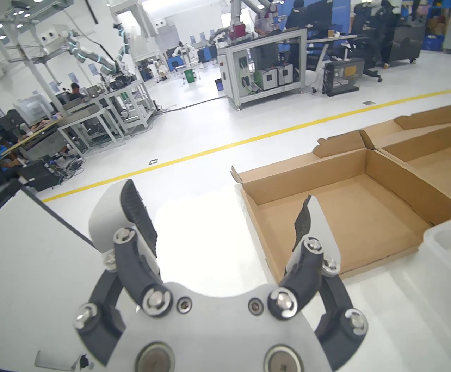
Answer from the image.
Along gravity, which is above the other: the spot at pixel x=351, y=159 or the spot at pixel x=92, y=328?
The spot at pixel x=92, y=328
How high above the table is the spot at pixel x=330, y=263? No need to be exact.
~235 mm
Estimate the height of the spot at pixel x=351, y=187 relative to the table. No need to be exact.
~0 mm
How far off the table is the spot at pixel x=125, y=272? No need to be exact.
~265 mm
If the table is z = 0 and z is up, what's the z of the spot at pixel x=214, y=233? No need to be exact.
~0 mm
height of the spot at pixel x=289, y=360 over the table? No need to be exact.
~251 mm
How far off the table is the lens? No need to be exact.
~325 mm
